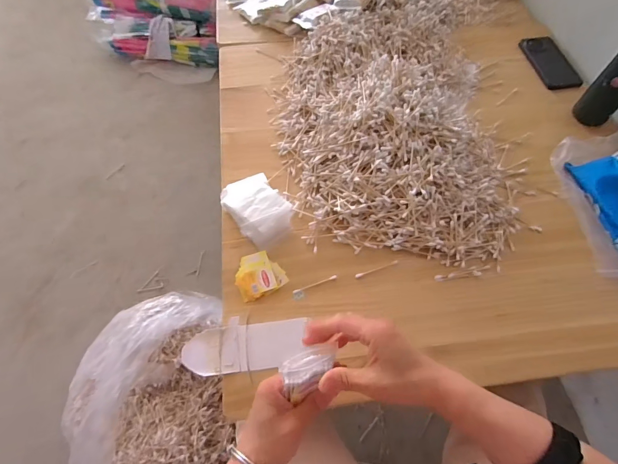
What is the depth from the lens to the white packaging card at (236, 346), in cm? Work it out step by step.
Opposite edges: (181, 351), (303, 336)
Actual size across the line of sight ≈ 16.6 cm
Size in pixels = sqrt((303 - 181)^2 + (351 - 336)^2) = 123 px
Focal length ≈ 360 px
Distance = focal length * actual size / size in pixels = 360 * 16.6 / 123 = 48.6 cm
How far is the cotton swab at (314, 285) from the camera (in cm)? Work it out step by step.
Opposite edges: (292, 293), (337, 276)
Actual size across the line of sight ≈ 7.1 cm
Size in pixels = sqrt((337 - 292)^2 + (293 - 276)^2) = 48 px
Distance = focal length * actual size / size in pixels = 360 * 7.1 / 48 = 53.2 cm
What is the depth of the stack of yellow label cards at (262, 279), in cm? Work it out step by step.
Opposite edges: (240, 293), (284, 271)
Actual size across the line of sight ≈ 7.3 cm
Size in pixels = sqrt((284 - 240)^2 + (293 - 271)^2) = 49 px
Distance = focal length * actual size / size in pixels = 360 * 7.3 / 49 = 53.6 cm
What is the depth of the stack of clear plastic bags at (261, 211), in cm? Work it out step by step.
Opposite edges: (233, 182), (276, 240)
Actual size across the line of sight ≈ 11.4 cm
Size in pixels = sqrt((276 - 233)^2 + (240 - 182)^2) = 72 px
Distance = focal length * actual size / size in pixels = 360 * 11.4 / 72 = 57.0 cm
